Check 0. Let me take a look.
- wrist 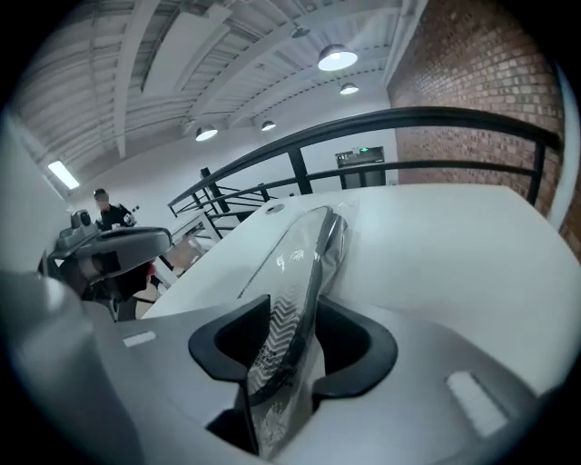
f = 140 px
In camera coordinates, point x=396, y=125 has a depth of 391 mm.
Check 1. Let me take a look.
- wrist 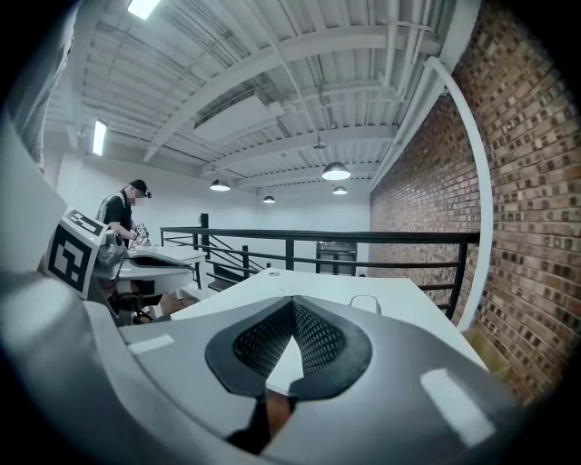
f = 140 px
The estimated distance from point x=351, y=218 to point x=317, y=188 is 2055 mm.
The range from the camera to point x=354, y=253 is 5956 mm.
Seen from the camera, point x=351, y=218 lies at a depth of 5689 mm.
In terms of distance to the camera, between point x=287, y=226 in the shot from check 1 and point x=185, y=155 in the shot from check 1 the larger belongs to point x=287, y=226 in the shot from check 1.
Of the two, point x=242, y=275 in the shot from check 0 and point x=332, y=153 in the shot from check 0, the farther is point x=332, y=153 in the shot from check 0.
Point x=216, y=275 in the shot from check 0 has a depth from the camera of 233 mm.
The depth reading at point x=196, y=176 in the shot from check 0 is 3621 mm.
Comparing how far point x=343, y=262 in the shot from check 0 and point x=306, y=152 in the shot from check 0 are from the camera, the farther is point x=306, y=152 in the shot from check 0.
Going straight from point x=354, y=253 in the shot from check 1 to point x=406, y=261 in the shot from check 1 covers 4114 mm.
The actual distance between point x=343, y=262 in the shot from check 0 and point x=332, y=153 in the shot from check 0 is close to 5979 mm.
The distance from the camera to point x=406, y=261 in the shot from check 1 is 1969 mm.
